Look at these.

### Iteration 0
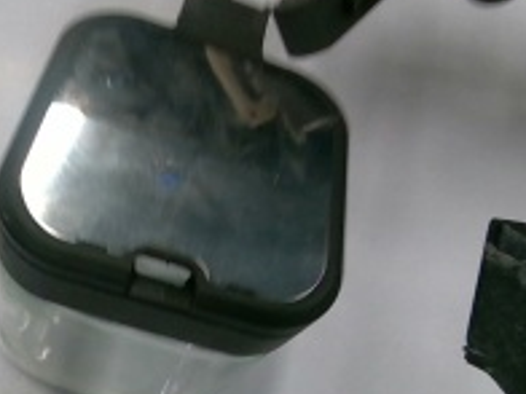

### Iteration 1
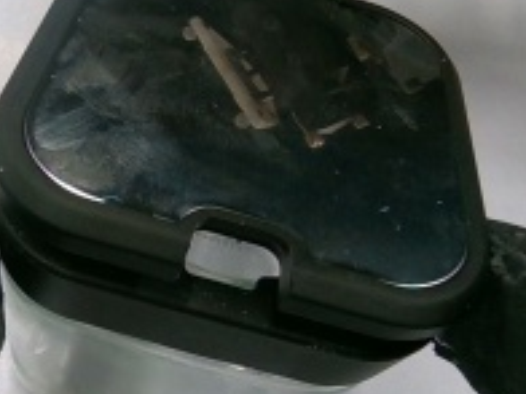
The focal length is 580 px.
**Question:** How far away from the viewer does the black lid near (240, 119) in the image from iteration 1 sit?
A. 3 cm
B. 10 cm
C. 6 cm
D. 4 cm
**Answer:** B

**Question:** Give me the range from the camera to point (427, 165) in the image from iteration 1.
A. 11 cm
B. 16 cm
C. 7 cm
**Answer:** A

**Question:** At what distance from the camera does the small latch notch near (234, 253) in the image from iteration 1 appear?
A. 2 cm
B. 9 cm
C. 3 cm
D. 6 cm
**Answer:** B

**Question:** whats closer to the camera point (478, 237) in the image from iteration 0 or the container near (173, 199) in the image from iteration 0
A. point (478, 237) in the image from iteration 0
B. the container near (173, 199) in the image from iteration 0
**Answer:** B

